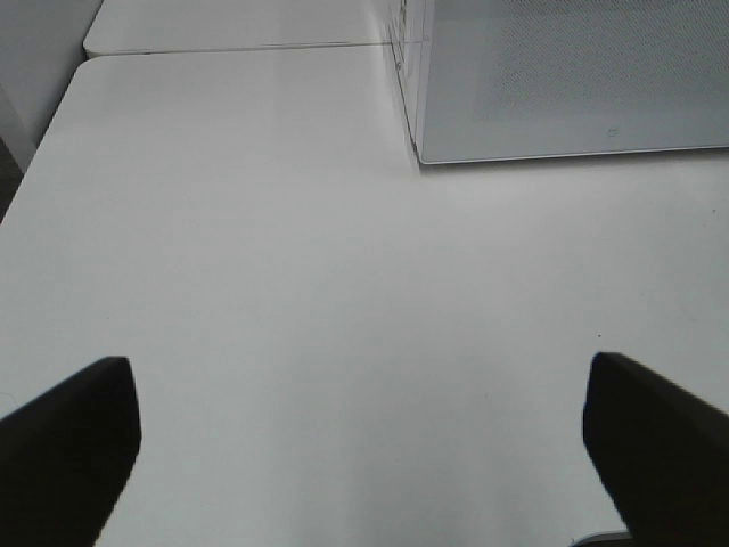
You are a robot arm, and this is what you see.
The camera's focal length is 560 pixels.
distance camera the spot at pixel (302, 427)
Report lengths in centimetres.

roughly 37.1cm

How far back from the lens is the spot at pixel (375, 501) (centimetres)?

roughly 34.0cm

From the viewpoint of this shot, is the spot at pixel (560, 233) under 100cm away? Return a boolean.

true

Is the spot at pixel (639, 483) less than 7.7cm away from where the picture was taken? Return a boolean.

false

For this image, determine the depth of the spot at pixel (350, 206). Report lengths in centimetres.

roughly 50.7cm

